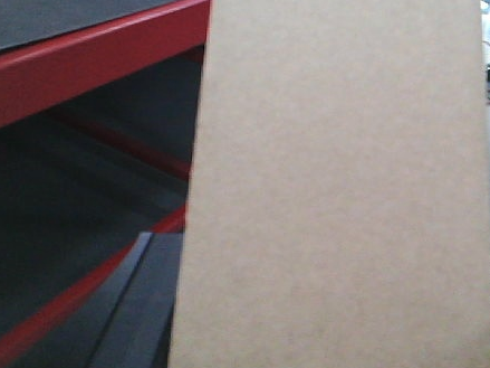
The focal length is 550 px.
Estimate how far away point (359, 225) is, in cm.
8.4
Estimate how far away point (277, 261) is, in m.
0.082
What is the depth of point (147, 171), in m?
1.858
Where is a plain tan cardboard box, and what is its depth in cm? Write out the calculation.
Pixel: (336, 279)
Edge pixels: (198, 134), (484, 134)
Apparent size = 484 - 198 = 286 px
True size ~ 4.6 cm
Depth = focal length * true size / apparent size = 550 * 4.6 / 286 = 8.8 cm
